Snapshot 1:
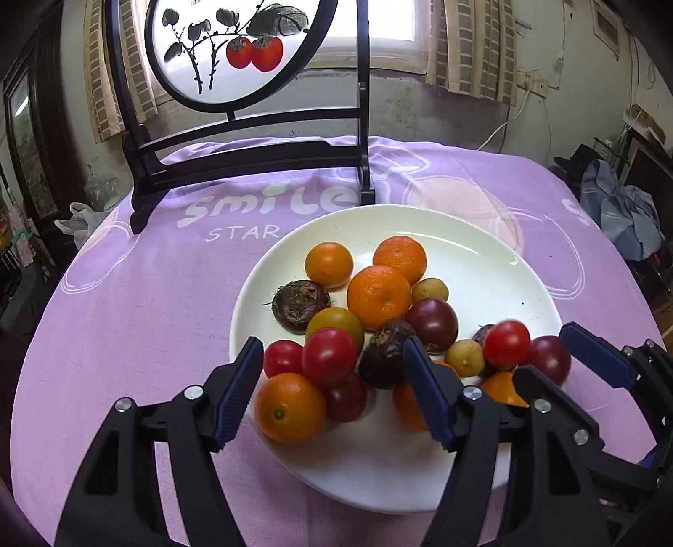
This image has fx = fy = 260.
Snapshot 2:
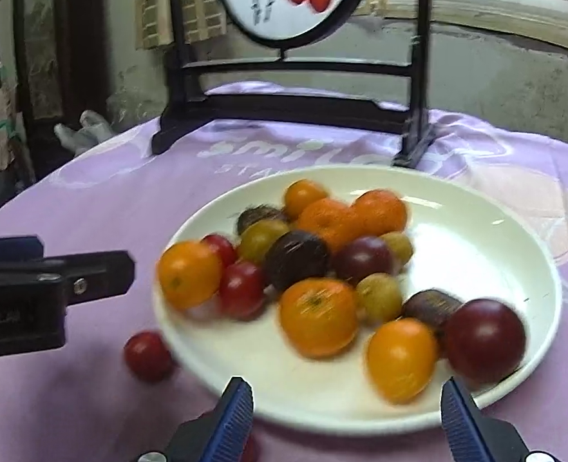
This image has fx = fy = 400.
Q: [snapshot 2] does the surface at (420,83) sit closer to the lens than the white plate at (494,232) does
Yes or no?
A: no
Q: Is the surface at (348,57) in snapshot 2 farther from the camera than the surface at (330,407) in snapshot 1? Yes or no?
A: yes
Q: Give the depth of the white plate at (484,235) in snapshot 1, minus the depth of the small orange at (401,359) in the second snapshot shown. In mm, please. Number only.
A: 57
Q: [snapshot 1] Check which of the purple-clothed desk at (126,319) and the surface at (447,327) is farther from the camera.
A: purple-clothed desk at (126,319)
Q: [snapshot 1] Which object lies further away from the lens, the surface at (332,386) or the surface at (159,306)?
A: surface at (159,306)
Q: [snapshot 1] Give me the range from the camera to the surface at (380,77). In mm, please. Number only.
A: 688
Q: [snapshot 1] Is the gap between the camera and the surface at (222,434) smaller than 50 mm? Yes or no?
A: no
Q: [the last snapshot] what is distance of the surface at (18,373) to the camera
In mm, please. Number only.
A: 222
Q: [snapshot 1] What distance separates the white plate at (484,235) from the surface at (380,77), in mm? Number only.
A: 800
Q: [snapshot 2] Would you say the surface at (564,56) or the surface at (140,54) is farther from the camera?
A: surface at (140,54)
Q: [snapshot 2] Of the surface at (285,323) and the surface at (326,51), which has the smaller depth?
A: surface at (285,323)
